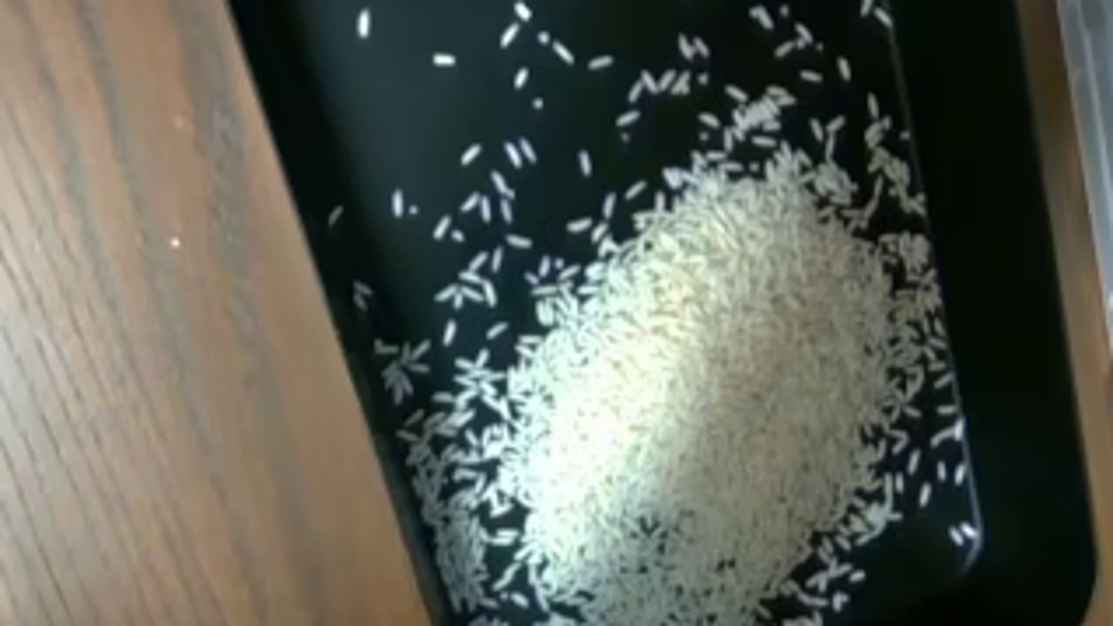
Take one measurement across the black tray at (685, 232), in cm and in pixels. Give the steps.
True span ≈ 18.9 cm
Endpoints: (345, 344), (1030, 120)
Span in the image = √((1030 − 345)² + (344 − 120)²) = 721 px
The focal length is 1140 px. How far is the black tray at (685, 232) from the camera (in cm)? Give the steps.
Distance from the camera = focal length × true span ÷ span in the image = 1140 × 18.9 ÷ 721 = 29.9 cm
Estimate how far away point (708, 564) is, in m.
0.338
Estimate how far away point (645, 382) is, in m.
0.321
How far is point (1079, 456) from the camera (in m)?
0.320
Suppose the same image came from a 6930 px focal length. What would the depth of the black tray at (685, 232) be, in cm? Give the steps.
Distance from the camera = focal length × true span ÷ span in the image = 6930 × 18.9 ÷ 721 = 181.7 cm
